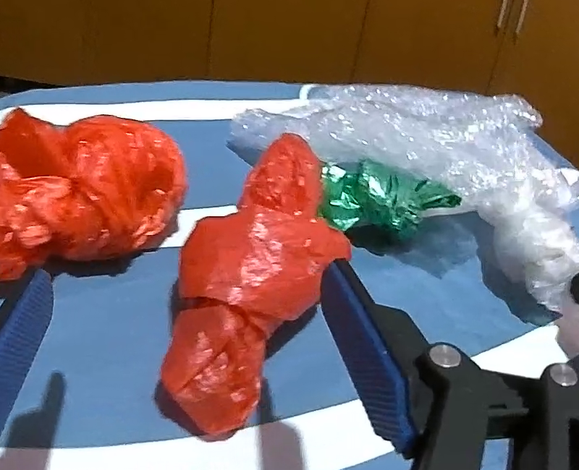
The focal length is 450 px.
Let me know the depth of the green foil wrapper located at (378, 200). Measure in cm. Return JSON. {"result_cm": 23.2}
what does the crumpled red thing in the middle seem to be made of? thin, shiny plastic
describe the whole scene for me several crumpled, twisted pieces of plastic are lying on a blue surface with white stripes. two are red, one is shiny green, and there's some clear and whitish plastic toward the right. dark gripper fingers reach in from the lower edges, and there's a brown background at the top.
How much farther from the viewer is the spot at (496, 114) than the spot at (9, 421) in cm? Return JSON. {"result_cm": 8.5}
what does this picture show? a gripper's fingers around a twisted red piece of plastic on a blue and white striped surface, with other crumpled plastic nearby.
